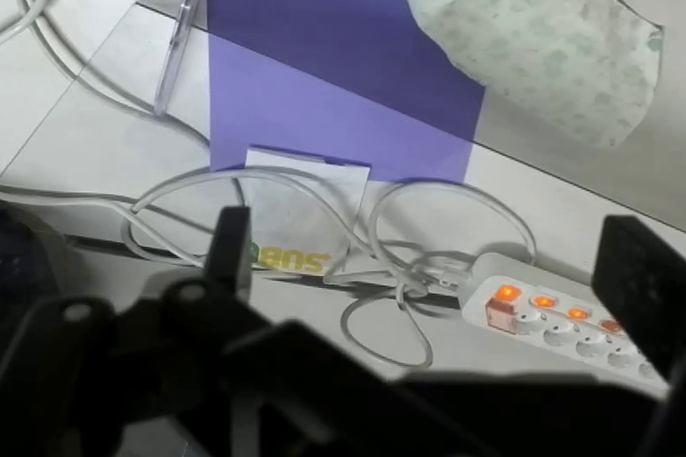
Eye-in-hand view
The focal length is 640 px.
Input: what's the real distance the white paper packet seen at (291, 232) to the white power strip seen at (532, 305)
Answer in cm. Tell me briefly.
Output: roughly 26.8cm
